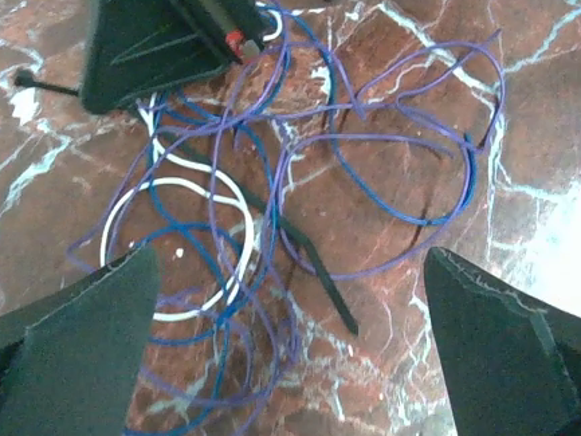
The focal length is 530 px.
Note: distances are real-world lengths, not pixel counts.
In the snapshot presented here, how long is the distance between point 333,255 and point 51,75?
0.599 feet

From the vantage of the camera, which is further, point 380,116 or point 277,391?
point 380,116

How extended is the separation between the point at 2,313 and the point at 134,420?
8.4cm

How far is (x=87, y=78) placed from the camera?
24.3 cm

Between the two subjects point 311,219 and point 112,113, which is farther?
point 112,113

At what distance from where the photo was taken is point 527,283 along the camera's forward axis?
0.241 meters

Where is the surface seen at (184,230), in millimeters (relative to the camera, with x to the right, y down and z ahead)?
(-52, 6, 258)

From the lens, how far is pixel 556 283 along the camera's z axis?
24.0cm

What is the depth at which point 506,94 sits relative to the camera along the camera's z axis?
0.863 ft

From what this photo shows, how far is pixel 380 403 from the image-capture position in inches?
9.18

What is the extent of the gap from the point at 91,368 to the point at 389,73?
0.716 feet

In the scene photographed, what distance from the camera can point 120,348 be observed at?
116 mm

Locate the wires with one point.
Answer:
[226, 231]

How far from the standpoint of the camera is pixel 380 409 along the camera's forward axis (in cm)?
23.2

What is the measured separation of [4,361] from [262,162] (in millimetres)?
198

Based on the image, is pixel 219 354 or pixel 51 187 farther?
pixel 51 187

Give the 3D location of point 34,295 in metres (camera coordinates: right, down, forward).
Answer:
(-0.124, 0.037, 0.255)

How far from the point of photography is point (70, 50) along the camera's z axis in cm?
28.7
